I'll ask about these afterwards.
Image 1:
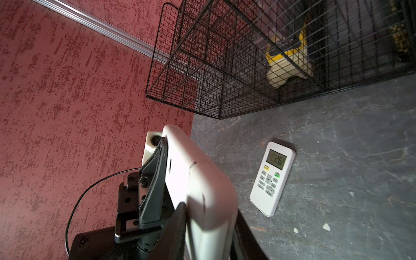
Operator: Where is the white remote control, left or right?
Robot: Right.
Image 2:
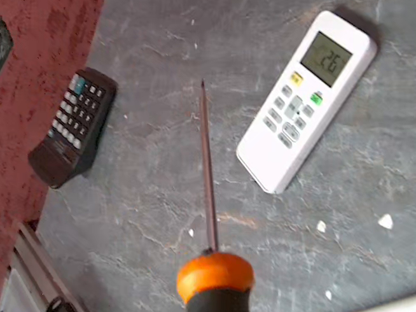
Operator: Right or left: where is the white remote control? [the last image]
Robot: Right.
